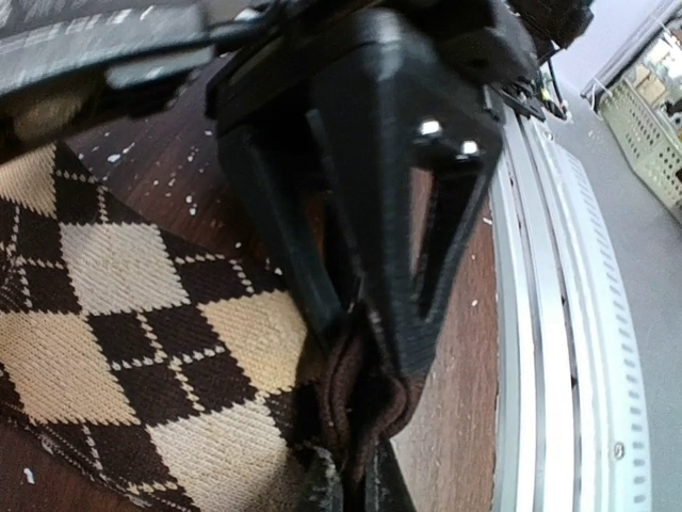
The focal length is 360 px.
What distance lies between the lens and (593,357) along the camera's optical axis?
0.170m

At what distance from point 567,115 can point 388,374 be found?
443mm

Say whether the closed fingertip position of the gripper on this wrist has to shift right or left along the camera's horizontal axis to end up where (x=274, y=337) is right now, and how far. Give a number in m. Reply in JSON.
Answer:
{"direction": "left", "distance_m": 0.024}

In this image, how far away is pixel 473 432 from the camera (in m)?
0.123

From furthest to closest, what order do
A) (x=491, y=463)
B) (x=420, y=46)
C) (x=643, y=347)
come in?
(x=643, y=347)
(x=491, y=463)
(x=420, y=46)

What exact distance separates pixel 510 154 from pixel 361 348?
221mm

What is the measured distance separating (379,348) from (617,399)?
174mm

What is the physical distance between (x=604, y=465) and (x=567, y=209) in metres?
0.184

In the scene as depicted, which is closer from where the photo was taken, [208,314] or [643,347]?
[208,314]

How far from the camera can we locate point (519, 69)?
0.080 meters

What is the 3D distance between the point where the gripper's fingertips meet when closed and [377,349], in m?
0.030

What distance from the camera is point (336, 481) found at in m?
0.069

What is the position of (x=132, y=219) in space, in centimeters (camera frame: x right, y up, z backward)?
(-7.4, 1.6, -10.5)

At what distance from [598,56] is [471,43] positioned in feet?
2.131

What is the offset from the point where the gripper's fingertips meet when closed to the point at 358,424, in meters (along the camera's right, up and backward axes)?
(0.001, 0.012, 0.007)

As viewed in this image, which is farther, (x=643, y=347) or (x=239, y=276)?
(x=643, y=347)

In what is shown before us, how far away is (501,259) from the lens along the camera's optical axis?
17.9cm

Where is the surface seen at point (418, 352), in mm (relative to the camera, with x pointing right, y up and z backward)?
(18, -23, -94)

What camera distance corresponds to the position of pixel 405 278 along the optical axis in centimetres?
8.4

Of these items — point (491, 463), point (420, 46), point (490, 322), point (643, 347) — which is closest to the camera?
point (420, 46)

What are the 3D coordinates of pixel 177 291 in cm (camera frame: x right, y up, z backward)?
(-5.3, -0.8, -10.1)

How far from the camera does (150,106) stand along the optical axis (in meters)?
0.063

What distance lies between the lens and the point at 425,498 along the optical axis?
104 millimetres

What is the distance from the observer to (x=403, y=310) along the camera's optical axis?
0.283ft

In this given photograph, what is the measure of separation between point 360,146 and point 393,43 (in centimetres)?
2.3

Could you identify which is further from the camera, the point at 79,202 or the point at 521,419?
the point at 521,419

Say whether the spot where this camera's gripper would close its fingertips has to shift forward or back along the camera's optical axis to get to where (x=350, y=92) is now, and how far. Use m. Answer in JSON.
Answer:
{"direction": "back", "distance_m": 0.027}
